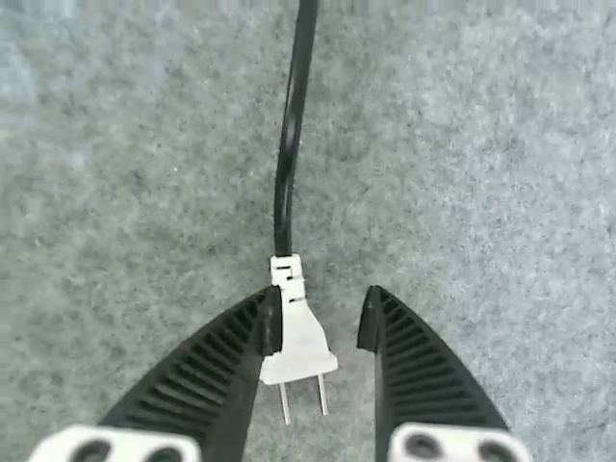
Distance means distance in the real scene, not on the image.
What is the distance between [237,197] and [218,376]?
0.213ft

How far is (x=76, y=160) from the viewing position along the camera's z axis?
12.8cm

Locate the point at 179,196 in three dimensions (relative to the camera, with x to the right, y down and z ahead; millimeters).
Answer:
(-43, -11, 136)

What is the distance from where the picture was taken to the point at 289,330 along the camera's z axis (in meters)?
0.133

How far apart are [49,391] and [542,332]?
0.179 meters

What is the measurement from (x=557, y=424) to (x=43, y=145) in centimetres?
21.7

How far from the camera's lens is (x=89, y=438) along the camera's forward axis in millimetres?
71

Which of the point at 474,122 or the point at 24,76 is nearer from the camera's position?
the point at 24,76

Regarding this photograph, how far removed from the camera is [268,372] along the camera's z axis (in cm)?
12.8

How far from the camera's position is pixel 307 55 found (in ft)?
0.461

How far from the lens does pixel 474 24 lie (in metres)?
0.168

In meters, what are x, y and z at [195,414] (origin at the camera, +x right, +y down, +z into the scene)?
(-0.023, 0.034, 0.082)

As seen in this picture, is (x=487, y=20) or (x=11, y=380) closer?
(x=11, y=380)

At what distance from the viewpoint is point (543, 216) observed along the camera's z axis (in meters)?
0.180

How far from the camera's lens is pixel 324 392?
0.152 m

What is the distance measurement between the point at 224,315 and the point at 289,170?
5.2 cm

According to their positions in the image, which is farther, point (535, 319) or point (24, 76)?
point (535, 319)

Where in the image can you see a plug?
[299,338]
